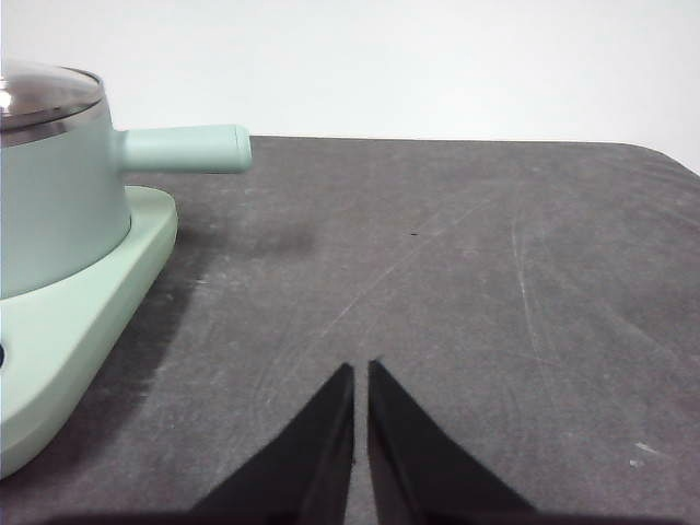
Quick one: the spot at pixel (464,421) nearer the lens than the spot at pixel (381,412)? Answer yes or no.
no

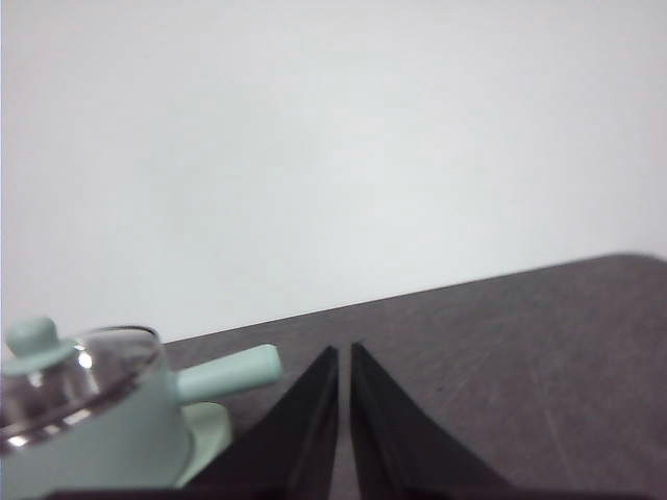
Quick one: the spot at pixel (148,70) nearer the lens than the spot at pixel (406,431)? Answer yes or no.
no

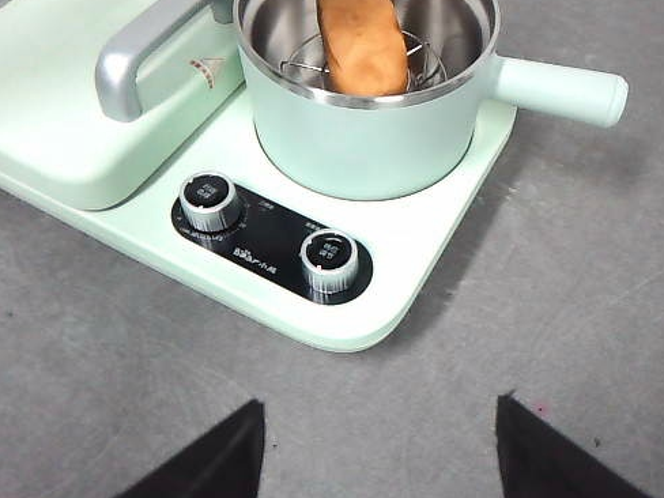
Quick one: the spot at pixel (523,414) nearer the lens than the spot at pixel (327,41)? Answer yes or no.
yes

